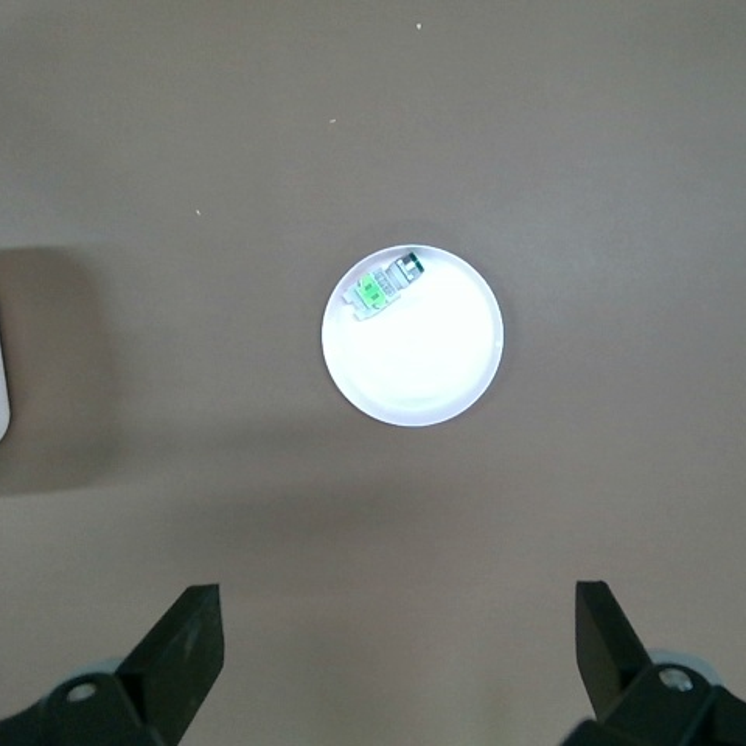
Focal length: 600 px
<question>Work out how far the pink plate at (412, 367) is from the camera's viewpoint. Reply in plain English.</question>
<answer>62.4 cm.</answer>
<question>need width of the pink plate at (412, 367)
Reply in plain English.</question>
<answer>Around 18.6 cm, I'd say.</answer>
